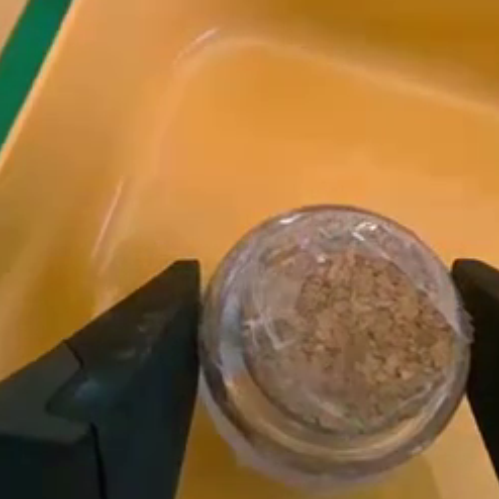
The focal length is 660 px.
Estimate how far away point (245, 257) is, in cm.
9.5
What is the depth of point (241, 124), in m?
0.16
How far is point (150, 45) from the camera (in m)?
0.15
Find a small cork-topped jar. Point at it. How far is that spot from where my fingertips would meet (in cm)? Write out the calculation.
Where the fingertips would meet: pixel (330, 296), depth ≈ 10.9 cm
Small cork-topped jar: pixel (334, 318), depth ≈ 9.0 cm
Forward = object depth − fingertip depth = 9.0 − 10.9 = -1.9 cm
Right of the fingertips ≈ -0.1 cm
Down from the fingertips ≈ 0.0 cm
Distance = √(forward² + right² + down²) = √((-1.9)² + (-0.1)² + 0.0²) = 1.9 cm
